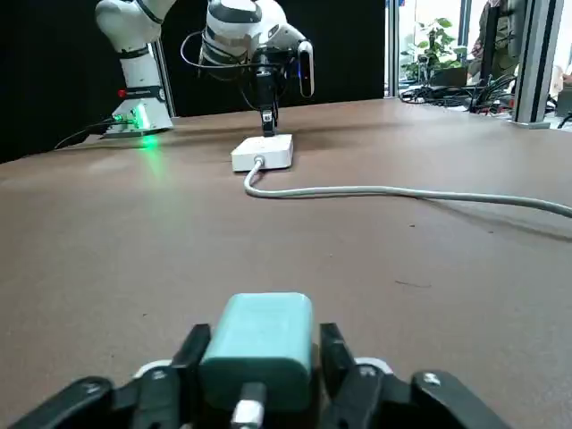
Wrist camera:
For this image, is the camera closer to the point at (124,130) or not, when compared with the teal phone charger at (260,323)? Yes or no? No
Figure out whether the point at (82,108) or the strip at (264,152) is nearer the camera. The strip at (264,152)
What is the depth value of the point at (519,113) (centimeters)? Approx. 64.7 cm
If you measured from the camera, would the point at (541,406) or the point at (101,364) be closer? The point at (541,406)
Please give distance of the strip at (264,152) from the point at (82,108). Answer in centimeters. Approx. 89.9 cm
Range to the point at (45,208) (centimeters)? Approx. 42.9 cm
